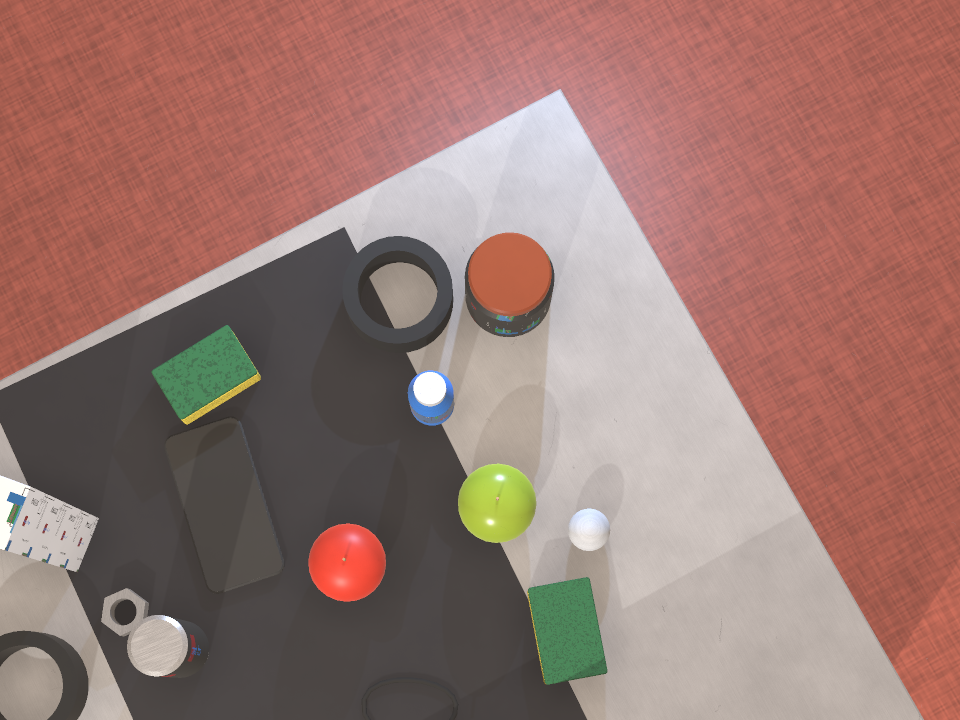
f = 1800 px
teleop here, will the sponge at 567,631 fit between the pads at 0.04 m open?
[1] Yes
[2] No
Answer: [2] No
Roughly how long would you say the sponge at 567,631 is?
[1] 0.2 m
[2] 0.4 m
[3] 0.3 m
[4] 0.1 m
Answer: [4] 0.1 m
Quick one: is the bottle at 431,397 under 0.07 m wide?
[1] Yes
[2] No
Answer: [1] Yes
would the jar at 509,284 be more than 0.14 m across
[1] No
[2] Yes
Answer: [1] No
